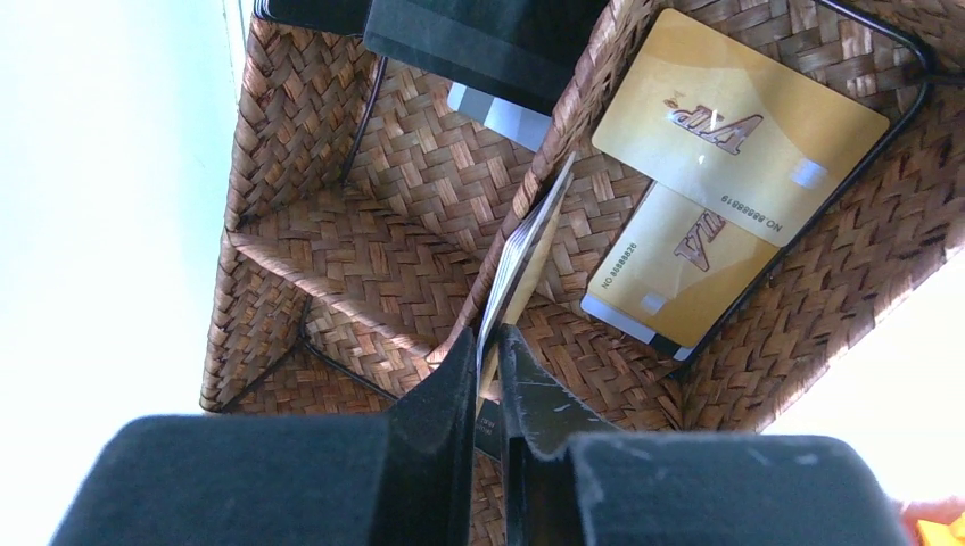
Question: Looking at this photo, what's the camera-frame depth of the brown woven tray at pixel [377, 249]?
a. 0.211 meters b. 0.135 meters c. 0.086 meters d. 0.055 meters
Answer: a

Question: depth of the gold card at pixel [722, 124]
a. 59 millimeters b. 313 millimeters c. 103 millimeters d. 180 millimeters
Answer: d

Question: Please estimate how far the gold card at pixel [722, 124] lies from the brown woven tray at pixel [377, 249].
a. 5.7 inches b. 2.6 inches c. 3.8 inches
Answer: a

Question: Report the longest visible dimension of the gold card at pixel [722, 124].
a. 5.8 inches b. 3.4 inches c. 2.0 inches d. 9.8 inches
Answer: b

